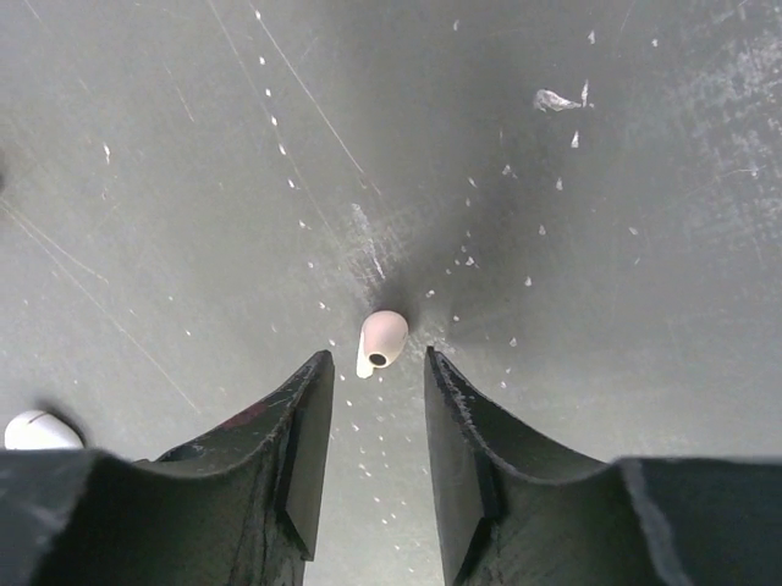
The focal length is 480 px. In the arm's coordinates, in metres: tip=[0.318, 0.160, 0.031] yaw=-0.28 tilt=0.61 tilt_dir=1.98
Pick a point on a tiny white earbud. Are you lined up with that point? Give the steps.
Tiny white earbud: at (384, 335)
Going straight down, the gripper lands at: (384, 354)
Gap right in the image ≈ -0.003 m
Gap up in the image ≈ 0.005 m
Image right, in the arm's axes = (cos(yaw), sin(yaw)) = (cos(-0.28), sin(-0.28)) = (0.961, -0.276)
Image up, in the arm's axes = (-sin(yaw), cos(yaw)) = (0.276, 0.961)
Move = gap right · image right + gap up · image up = -0.003 · (0.961, -0.276) + 0.005 · (0.276, 0.961) = (-0.002, 0.006) m
New position = tip + move = (0.318, 0.160) + (-0.002, 0.006) = (0.316, 0.166) m
Length of the move = √((-0.002)² + 0.006²) = 0.006 m
Lined up (within 0.02 m)? 0.006 < 0.02, so yes
